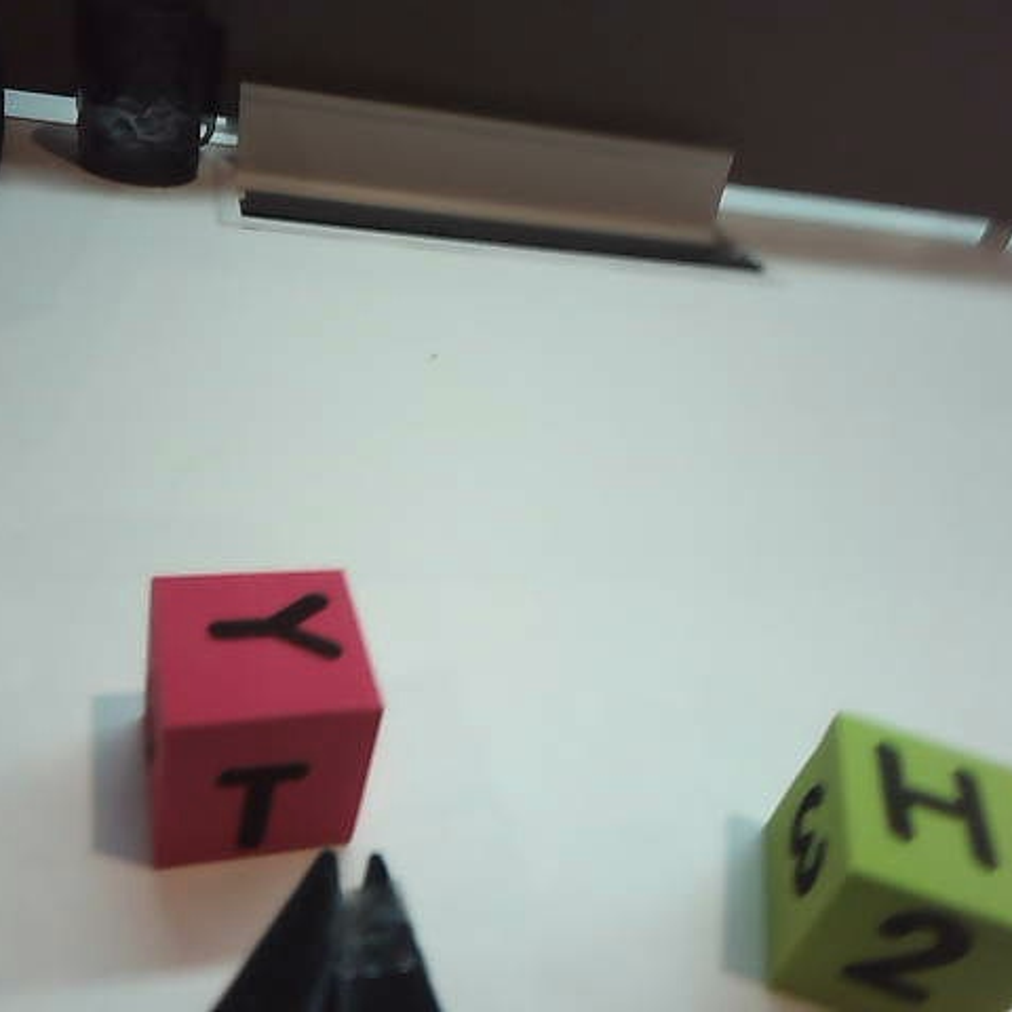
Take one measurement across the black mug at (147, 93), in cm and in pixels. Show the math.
Actual size: about 7.9 cm
Opposite edges: (81, 93), (213, 93)
Size in the image = 213 - 81 = 132 px
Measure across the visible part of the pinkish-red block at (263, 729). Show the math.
Actual size: about 6.9 cm
Opposite edges: (257, 574), (268, 852)
Size in the image = sqrt((268 - 257)^2 + (852 - 574)^2) = 278 px
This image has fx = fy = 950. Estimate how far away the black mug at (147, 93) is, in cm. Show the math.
Distance = focal length * actual size / size in the image = 950 * 7.9 / 132 = 56.9 cm
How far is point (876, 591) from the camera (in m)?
0.39
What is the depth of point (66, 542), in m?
0.32
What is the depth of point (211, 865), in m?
0.24
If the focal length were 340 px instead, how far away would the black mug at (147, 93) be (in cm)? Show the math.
Distance = focal length * actual size / size in the image = 340 * 7.9 / 132 = 20.3 cm
